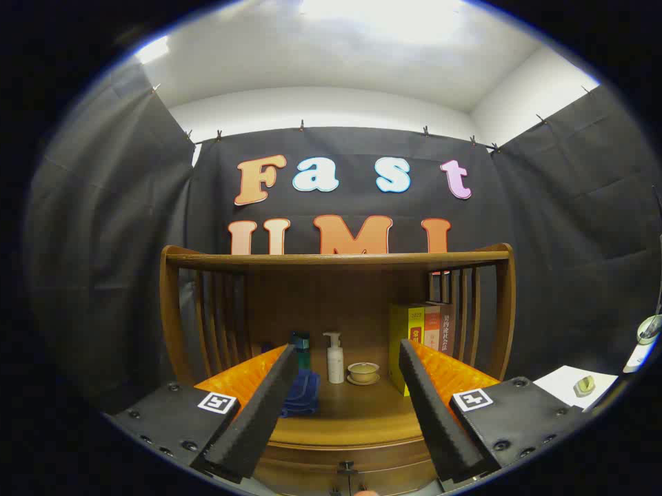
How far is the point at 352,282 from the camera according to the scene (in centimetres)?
64.1

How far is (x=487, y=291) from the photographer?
86.2 centimetres

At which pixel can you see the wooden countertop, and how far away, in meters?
[349, 412], 0.377 meters

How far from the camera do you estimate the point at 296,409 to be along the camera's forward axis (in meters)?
0.368

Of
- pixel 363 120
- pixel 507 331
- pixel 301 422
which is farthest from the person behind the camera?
pixel 363 120

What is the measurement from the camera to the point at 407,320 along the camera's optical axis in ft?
1.519

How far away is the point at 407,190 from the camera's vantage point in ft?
3.509

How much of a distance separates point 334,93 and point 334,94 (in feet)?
0.061

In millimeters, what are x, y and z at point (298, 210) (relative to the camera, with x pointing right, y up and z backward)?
(-153, 204, -1047)

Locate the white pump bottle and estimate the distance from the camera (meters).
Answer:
(334, 359), 0.555 meters

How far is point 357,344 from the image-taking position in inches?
23.70

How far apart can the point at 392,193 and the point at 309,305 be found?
0.756 metres

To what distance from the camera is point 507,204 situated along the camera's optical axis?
106.5 cm

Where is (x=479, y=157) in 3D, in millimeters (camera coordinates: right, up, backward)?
(986, 726, -1168)

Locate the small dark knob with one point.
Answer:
(347,468)

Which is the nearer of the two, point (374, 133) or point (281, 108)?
point (374, 133)

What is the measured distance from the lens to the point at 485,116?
1.462 m

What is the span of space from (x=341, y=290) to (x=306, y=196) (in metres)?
0.623

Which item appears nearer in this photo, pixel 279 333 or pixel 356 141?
pixel 279 333

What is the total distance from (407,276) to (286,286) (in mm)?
361
